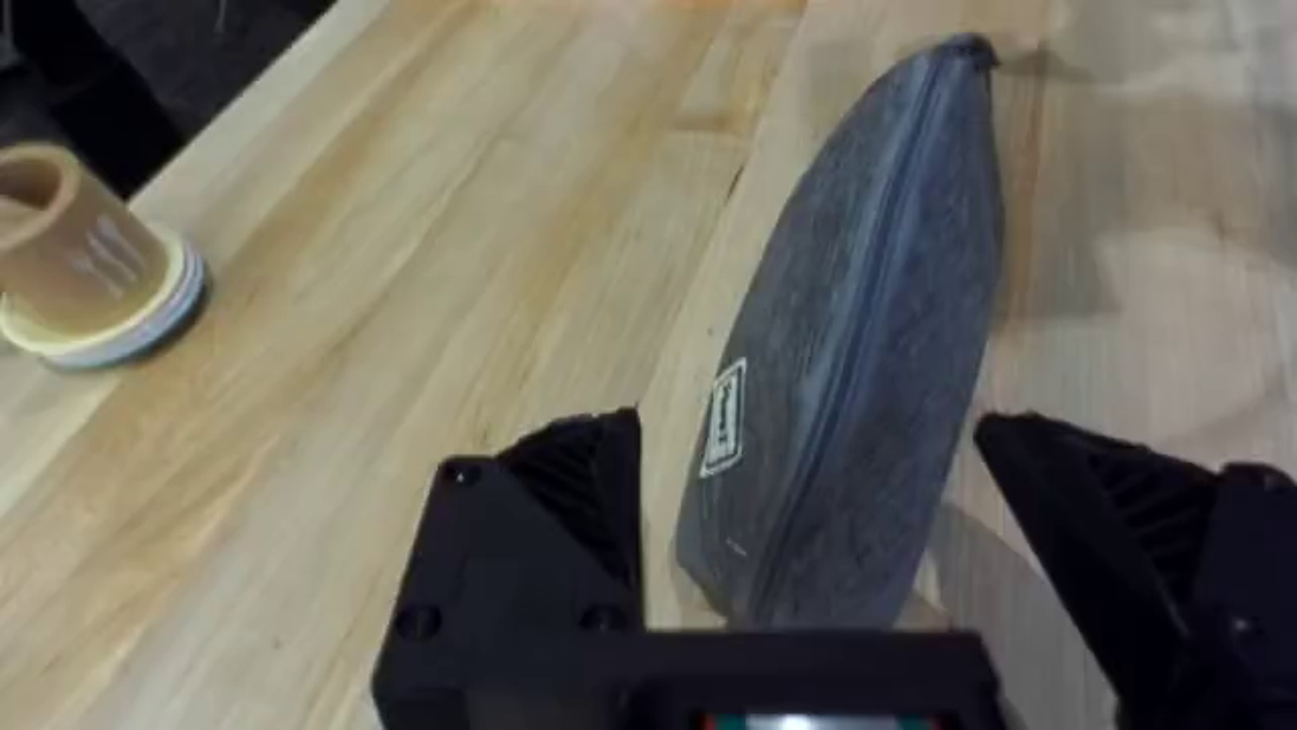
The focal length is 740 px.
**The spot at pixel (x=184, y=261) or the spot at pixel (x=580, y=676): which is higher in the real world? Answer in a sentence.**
It's the spot at pixel (x=580, y=676).

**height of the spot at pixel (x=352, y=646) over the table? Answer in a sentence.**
It's 0.0 cm up.

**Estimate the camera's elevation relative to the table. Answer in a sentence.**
It's 24.8 cm up.

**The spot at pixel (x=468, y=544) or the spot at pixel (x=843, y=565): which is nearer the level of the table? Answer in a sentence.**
It's the spot at pixel (x=843, y=565).

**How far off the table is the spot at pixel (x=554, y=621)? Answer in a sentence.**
Its height is 16.3 cm.

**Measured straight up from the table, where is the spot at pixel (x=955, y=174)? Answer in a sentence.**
Its height is 7.6 cm.

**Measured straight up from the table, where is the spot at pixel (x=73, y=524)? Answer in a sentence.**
Its height is 0.0 cm.

